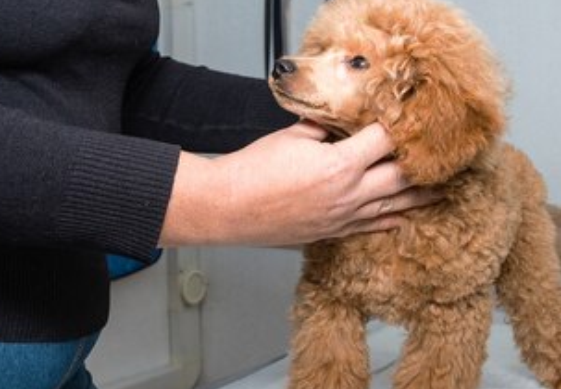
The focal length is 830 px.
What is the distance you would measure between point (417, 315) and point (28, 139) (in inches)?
17.8

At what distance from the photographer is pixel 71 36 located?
70 centimetres

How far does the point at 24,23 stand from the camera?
658mm

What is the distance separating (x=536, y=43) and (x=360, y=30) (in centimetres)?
109

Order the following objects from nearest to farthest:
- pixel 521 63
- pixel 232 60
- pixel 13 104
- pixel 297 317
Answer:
pixel 13 104, pixel 297 317, pixel 521 63, pixel 232 60

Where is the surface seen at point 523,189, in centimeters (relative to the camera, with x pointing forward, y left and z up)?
(100, -30, 1)

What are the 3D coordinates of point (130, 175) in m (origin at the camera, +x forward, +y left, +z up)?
(0.59, 0.11, 0.01)

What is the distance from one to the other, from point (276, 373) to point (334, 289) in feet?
1.15

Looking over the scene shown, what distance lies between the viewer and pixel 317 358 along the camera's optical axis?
883mm

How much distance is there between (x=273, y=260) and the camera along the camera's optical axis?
2392 millimetres

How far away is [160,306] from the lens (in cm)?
250

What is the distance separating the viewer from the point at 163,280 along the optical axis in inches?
98.3

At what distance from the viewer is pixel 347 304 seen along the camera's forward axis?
34.5 inches

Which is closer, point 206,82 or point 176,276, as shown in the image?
point 206,82

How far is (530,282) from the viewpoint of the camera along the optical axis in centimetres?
103

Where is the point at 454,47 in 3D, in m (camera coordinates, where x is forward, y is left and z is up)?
(0.79, -0.17, 0.14)

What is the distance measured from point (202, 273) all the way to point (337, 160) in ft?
6.22

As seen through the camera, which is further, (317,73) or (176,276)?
(176,276)

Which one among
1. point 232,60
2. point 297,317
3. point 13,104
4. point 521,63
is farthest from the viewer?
point 232,60

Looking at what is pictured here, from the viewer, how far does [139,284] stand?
7.92ft

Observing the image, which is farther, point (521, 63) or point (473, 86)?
point (521, 63)

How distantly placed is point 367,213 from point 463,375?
0.76ft

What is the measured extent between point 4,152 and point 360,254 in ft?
1.26
